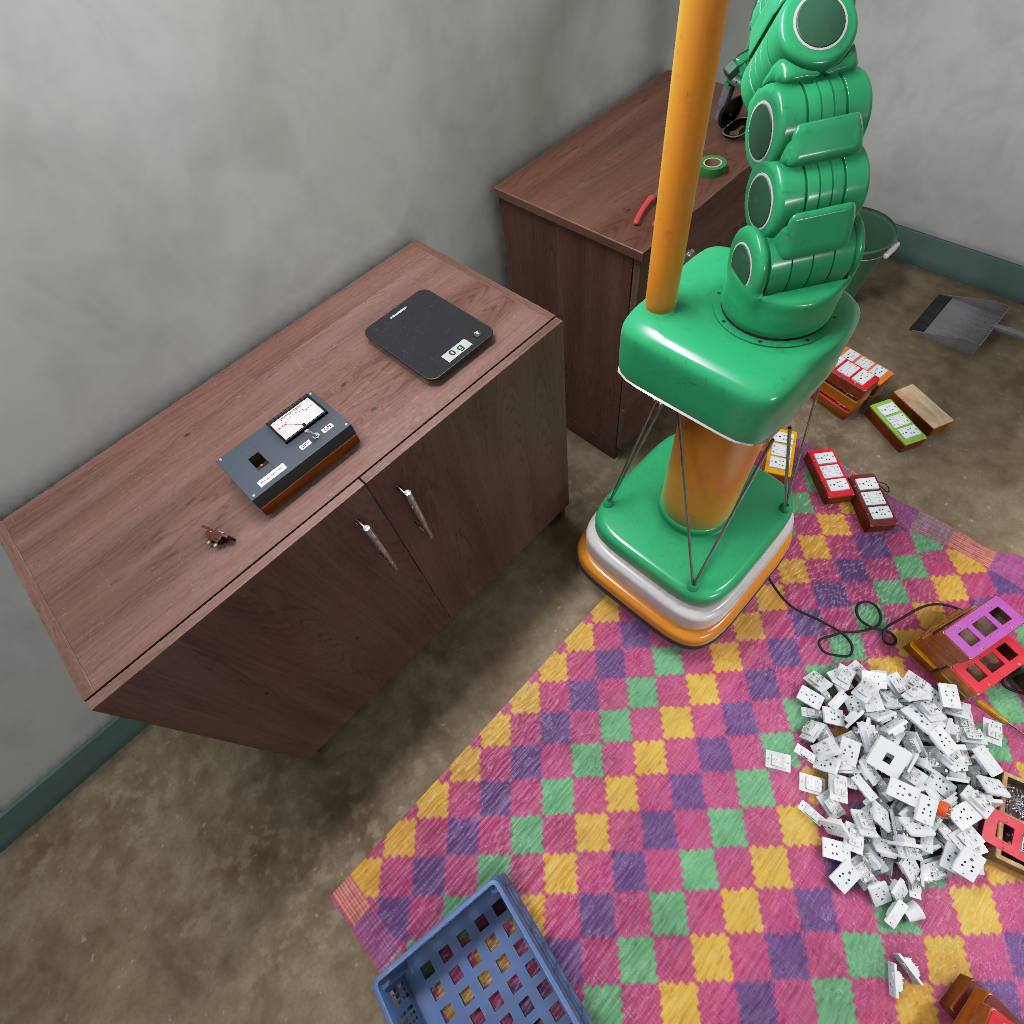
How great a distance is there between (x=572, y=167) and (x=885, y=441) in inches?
50.86

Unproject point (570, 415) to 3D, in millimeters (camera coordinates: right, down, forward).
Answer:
(199, -328, 1812)

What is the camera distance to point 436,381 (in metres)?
0.997

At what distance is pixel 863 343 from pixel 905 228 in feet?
1.771

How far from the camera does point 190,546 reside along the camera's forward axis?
87.1 cm

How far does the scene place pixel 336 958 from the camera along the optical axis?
1207 millimetres

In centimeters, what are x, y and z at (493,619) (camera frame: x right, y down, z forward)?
(-5.4, 31.6, 156.8)

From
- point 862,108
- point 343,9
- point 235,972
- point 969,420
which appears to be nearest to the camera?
point 862,108

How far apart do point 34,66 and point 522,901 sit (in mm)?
1667

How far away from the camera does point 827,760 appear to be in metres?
1.270

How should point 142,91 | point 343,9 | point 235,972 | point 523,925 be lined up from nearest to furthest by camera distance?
point 142,91 < point 343,9 < point 523,925 < point 235,972

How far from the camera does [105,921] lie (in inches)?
50.91

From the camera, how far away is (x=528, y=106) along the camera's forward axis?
126.3 cm

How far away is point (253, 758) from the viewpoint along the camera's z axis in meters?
1.446

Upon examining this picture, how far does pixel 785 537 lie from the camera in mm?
1363

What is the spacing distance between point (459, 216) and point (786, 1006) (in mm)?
1869

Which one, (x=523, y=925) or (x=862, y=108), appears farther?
(x=523, y=925)

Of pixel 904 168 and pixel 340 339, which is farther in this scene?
pixel 904 168

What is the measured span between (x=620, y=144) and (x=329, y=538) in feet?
3.963

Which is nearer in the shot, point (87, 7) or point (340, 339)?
point (87, 7)

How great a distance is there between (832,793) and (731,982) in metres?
0.450

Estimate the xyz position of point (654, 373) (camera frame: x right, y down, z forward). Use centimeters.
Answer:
(24.5, -23.8, 91.6)

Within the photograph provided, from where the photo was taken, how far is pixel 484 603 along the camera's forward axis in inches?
62.83
